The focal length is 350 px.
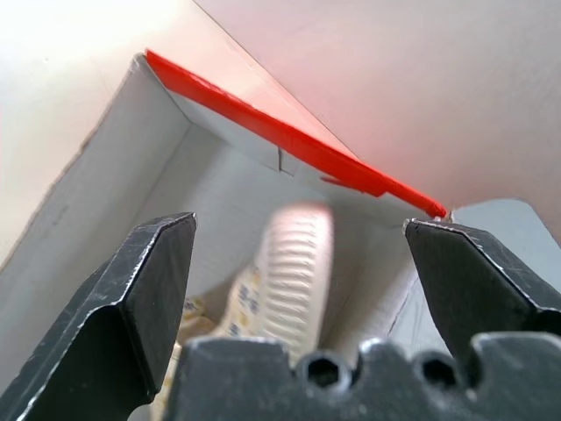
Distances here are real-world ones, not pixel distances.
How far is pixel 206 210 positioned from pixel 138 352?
169mm

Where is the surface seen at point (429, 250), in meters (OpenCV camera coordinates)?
(0.039, 0.010, 0.088)

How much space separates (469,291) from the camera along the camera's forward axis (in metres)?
0.072

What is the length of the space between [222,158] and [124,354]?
182 millimetres

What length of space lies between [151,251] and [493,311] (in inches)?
2.64

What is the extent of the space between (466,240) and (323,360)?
4.1 cm

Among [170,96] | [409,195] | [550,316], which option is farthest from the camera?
[170,96]

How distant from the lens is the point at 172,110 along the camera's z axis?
211 millimetres

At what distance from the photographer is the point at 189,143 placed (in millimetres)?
237

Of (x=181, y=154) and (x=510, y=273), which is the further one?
(x=181, y=154)

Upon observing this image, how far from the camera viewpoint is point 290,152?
172 mm

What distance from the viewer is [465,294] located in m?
0.074

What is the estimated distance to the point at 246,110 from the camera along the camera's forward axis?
0.147 metres

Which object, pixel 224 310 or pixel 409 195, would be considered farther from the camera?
pixel 224 310

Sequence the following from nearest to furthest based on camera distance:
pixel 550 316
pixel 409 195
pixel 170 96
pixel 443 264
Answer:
pixel 550 316
pixel 443 264
pixel 409 195
pixel 170 96

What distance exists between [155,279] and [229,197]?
6.34 inches

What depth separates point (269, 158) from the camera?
8.12 inches

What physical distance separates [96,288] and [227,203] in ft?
0.550

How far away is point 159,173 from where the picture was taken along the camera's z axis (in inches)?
9.12

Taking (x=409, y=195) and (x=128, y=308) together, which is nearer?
(x=128, y=308)

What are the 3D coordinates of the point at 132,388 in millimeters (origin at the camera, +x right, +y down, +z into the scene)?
(-26, 33, 63)

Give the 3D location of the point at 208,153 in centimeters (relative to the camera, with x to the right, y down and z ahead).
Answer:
(-4.6, -3.8, 23.4)

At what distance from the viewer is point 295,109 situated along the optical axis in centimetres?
24.3
